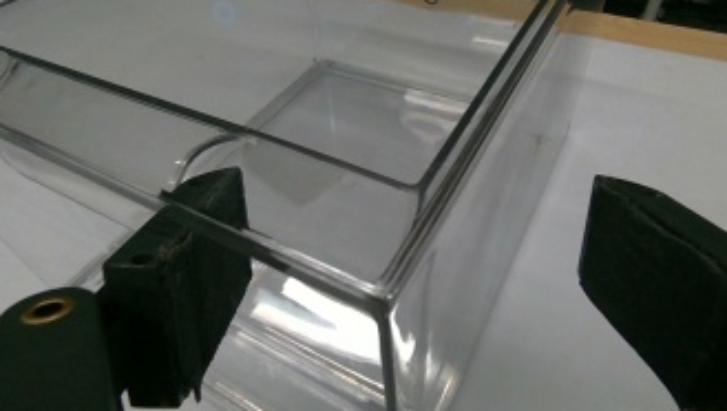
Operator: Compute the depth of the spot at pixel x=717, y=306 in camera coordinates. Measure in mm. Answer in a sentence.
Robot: The z-distance from the camera to the spot at pixel x=717, y=306 is 66 mm.
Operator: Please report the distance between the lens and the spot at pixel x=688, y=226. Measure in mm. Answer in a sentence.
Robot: The depth of the spot at pixel x=688, y=226 is 76 mm.
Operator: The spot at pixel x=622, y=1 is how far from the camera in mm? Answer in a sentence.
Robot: The spot at pixel x=622, y=1 sits 1696 mm from the camera.
